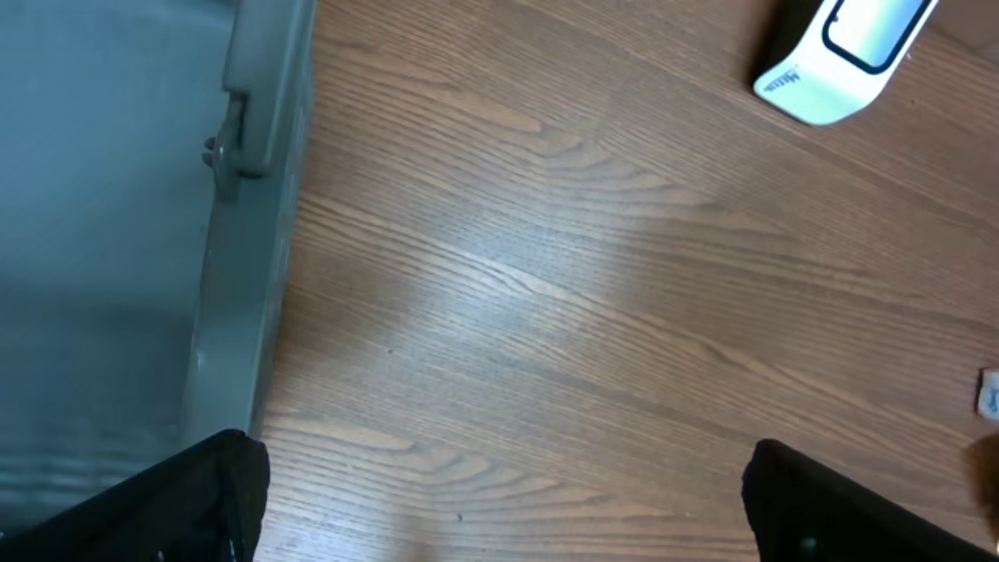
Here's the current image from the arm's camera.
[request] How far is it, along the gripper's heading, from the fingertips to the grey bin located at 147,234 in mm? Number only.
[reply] 266
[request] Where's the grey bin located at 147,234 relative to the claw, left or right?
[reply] left
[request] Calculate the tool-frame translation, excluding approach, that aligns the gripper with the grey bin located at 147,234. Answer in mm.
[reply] left: 253 / down: 55
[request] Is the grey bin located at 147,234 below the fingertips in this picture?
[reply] no
